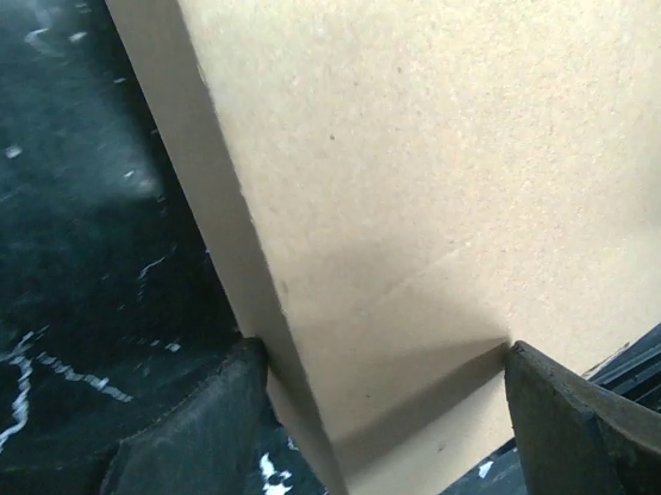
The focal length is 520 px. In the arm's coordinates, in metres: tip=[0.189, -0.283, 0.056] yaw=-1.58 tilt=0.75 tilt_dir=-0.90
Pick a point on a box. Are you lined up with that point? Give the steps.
Box: pixel (459, 163)
Going straight down, the gripper lands at: (383, 351)
Error right in the picture ≈ 0.007 m
Error up in the picture ≈ 0.056 m
Picture right, in the arm's axes = (cos(yaw), sin(yaw)) = (cos(-1.58), sin(-1.58)) = (-0.009, -1.000)
Picture up, in the arm's axes = (-sin(yaw), cos(yaw)) = (1.000, -0.009)
Move = error right × picture right + error up × picture up = 0.007 × (-0.009, -1.000) + 0.056 × (1.000, -0.009) = (0.056, -0.008) m
New position = tip + move = (0.189, -0.283) + (0.056, -0.008) = (0.245, -0.291) m
Distance to move = √(0.056² + (-0.008)²) = 0.057 m
Lined up (within 0.02 m)? 0.057 ≥ 0.02, so no
